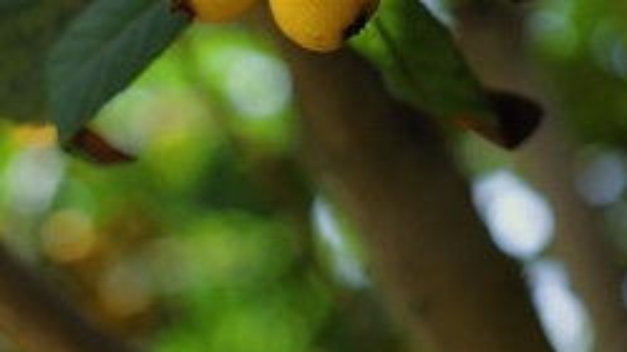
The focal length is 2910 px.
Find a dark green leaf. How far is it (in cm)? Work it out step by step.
Pixel: (439, 71)
Edge pixels: (376, 16), (519, 142)
Size in the image = √((519 - 376)² + (142 - 16)²) = 191 px
Real size ≈ 5.5 cm
Depth = focal length · real size / size in the image = 2910 · 5.5 / 191 = 83.8 cm
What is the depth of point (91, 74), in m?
0.79
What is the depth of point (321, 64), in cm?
107.7
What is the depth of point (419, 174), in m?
1.08
